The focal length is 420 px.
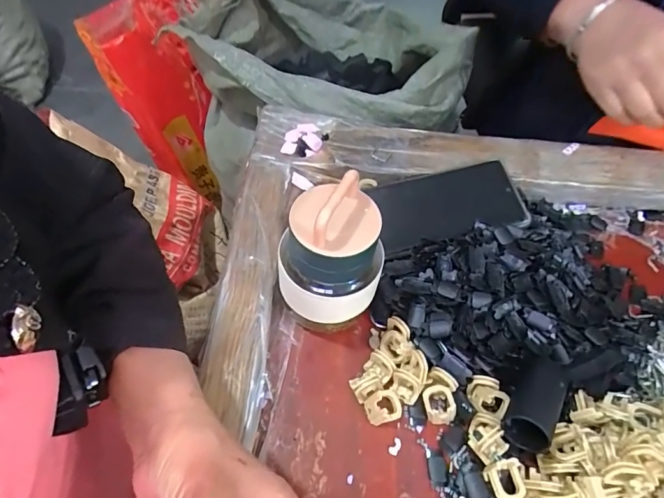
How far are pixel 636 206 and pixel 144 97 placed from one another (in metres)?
0.78

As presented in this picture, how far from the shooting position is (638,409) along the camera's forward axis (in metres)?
0.31

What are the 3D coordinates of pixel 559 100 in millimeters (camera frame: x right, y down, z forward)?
(334, -218, 615)

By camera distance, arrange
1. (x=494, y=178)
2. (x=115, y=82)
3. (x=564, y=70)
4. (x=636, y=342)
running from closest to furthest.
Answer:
(x=636, y=342) → (x=494, y=178) → (x=564, y=70) → (x=115, y=82)

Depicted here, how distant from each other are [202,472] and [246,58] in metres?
0.49

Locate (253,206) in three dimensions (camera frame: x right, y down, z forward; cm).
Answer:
(-7.5, -4.1, 39.6)

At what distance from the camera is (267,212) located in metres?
0.39

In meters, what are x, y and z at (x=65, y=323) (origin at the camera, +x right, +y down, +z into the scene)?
(-0.158, 0.044, 0.248)

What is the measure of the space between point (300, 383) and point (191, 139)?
0.70 m

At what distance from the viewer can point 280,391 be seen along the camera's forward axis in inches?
12.43

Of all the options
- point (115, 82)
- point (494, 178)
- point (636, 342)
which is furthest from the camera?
point (115, 82)

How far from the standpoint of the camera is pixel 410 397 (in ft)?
1.03

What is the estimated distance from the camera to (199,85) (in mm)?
850

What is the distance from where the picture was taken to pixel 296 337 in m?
0.34

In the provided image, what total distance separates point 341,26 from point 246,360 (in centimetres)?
70.8

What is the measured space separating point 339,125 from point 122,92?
19.44 inches

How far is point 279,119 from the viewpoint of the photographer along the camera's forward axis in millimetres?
465

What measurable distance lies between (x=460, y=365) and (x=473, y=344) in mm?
24

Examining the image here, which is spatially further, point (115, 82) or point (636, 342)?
point (115, 82)

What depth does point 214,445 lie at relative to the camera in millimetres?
212

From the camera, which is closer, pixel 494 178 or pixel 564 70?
pixel 494 178

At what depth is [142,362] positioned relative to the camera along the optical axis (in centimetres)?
23.9

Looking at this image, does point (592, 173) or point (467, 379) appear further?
point (592, 173)
